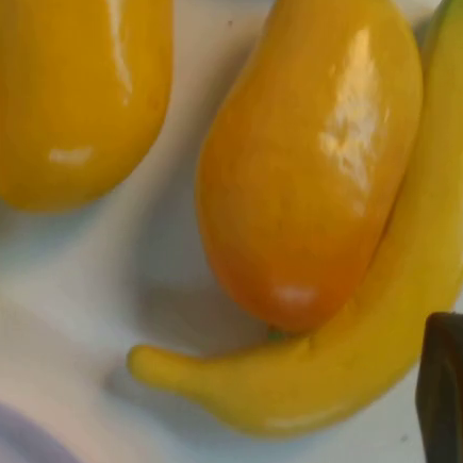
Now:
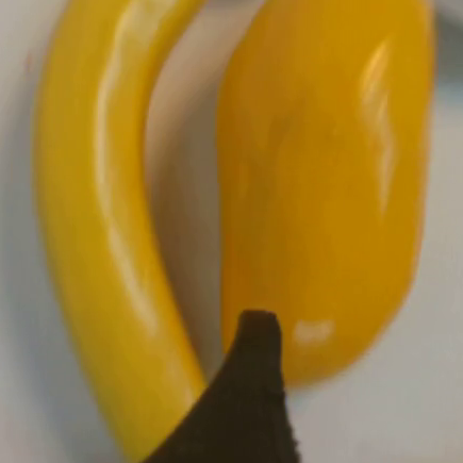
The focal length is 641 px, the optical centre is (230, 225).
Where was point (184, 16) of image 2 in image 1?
out of view
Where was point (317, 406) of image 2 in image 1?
[81, 263]
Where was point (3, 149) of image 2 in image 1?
out of view
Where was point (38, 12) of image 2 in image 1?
out of view
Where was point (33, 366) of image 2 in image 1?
out of view
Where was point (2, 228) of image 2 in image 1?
out of view
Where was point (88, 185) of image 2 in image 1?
out of view
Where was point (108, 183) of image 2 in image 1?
out of view
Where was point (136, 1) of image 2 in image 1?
out of view
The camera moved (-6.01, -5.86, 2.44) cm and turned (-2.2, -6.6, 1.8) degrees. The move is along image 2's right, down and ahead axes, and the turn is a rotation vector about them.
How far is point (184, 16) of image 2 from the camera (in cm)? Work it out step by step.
In image 1: out of view, so can't triangulate
Depth by eye ≈ 21.2 cm
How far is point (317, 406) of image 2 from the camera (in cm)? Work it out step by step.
In image 1: (81, 263)
Lens distortion: small
With the camera's turn undone = (81, 263) rotated by (2.2, 6.6, -1.8) degrees = (158, 241)
Parallax in y = 241 − 406 = -165 px
Pixels from centre = 241 − 225 = 16 px
Depth = (focal length × move down − pixels from centre × move ahead) / parallax = (641 × (-5.86) − 16 × 2.44) / (-165) = (-3756.26 − 39.04) / (-165) = -3795.3 / (-165) = 23.0 cm
